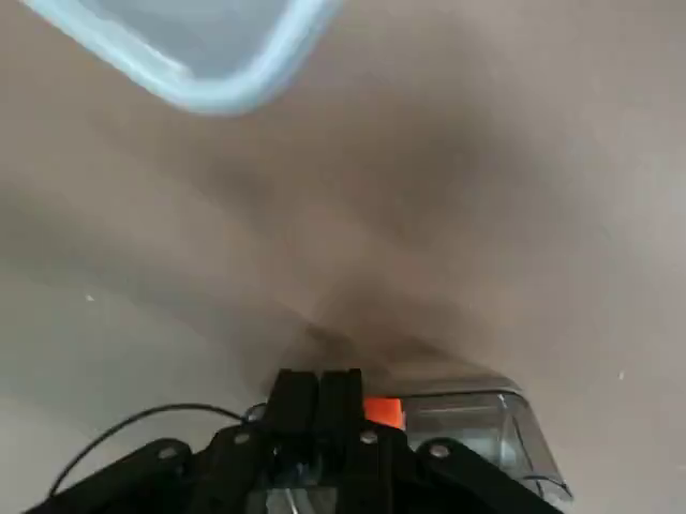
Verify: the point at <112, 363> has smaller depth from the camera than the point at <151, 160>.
No
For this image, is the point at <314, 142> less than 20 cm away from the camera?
Yes
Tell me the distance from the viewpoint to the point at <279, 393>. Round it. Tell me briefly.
Around 13 cm.
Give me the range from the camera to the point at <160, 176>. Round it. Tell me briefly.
About 14 cm.
